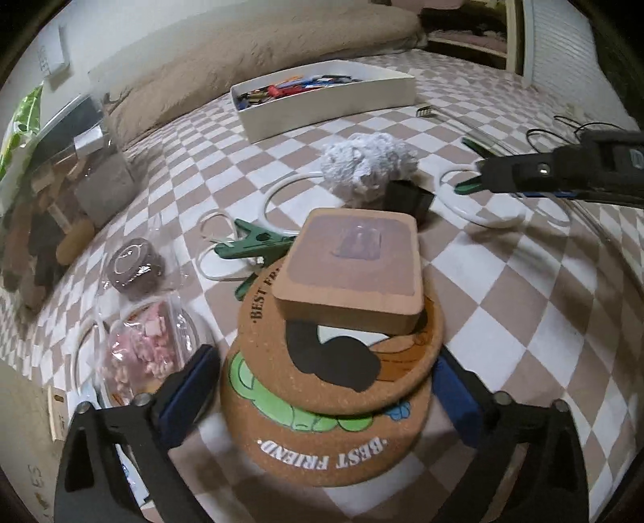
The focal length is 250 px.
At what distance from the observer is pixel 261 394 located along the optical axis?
0.304 ft

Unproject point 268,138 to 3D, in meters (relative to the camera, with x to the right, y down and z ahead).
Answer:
(-0.067, -0.183, 0.288)

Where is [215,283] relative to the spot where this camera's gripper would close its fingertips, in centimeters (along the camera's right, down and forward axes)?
(-6.7, -3.0, 2.1)

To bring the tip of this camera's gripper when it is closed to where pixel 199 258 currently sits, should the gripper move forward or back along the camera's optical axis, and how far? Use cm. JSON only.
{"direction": "forward", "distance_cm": 3.8}

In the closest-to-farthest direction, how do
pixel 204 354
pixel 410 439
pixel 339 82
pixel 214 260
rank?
pixel 410 439 → pixel 204 354 → pixel 214 260 → pixel 339 82

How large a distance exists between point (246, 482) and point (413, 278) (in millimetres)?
119

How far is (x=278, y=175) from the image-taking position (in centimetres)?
21.8

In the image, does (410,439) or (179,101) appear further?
(179,101)

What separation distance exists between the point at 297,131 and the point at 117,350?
306 millimetres

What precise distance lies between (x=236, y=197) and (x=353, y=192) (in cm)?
11.7

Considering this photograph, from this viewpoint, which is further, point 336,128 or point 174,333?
point 336,128

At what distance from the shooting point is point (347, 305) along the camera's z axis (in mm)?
91

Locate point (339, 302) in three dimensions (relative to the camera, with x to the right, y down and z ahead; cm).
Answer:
(0.8, 1.0, 9.3)

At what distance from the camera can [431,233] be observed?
0.146m

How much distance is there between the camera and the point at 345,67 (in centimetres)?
42.1

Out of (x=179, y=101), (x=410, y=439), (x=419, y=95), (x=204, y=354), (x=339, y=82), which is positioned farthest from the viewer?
(x=179, y=101)

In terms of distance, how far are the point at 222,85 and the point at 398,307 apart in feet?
2.689

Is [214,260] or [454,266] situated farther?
[214,260]

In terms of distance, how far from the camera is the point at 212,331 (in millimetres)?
131

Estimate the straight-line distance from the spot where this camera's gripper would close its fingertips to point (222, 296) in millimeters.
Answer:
65

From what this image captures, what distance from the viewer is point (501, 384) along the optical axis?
0.280 ft

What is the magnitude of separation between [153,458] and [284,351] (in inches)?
2.57

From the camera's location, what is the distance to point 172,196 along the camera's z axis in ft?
0.792

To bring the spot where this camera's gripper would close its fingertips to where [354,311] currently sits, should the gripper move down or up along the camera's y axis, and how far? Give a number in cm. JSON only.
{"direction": "up", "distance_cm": 2.1}

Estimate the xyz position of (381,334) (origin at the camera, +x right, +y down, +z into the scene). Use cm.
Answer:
(2.5, 2.4, 9.7)

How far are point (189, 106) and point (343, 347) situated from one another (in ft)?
2.659

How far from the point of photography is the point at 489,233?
0.137 meters
